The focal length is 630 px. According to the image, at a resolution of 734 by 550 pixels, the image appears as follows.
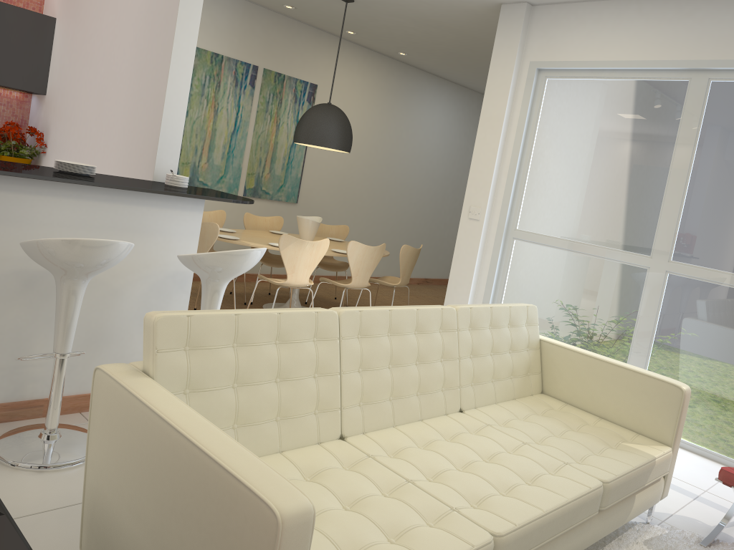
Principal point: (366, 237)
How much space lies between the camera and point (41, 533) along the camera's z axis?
2.28 m

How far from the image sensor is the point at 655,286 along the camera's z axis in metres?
4.65

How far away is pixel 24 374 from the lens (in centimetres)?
308

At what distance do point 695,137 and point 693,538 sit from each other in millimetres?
2714

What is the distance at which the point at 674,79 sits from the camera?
15.3 feet

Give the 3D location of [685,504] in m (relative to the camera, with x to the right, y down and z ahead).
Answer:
(1.77, 1.48, 3.52)

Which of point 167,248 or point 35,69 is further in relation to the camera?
point 35,69

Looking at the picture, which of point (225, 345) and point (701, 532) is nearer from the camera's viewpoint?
point (225, 345)

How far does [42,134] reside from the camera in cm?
544

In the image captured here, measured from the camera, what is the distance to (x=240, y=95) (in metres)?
7.17

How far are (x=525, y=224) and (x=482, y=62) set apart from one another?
11.0 ft

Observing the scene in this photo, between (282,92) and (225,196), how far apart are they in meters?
4.08

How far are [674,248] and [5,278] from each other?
13.9 feet

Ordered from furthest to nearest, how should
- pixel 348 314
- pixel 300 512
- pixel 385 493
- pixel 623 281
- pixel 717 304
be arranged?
pixel 623 281 → pixel 717 304 → pixel 348 314 → pixel 385 493 → pixel 300 512

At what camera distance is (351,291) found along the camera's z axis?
8.34 meters

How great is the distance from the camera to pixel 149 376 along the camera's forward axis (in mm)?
1947

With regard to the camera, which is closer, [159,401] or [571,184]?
[159,401]

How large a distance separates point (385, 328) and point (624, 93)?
3.29 m

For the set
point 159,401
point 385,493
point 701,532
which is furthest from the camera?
point 701,532

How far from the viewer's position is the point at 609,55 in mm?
4951

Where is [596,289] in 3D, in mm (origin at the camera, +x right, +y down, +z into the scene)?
(1796, 409, 4975)

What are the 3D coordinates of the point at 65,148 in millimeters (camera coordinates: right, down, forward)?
(-2411, -712, 5076)

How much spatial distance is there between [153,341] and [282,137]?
5951 mm
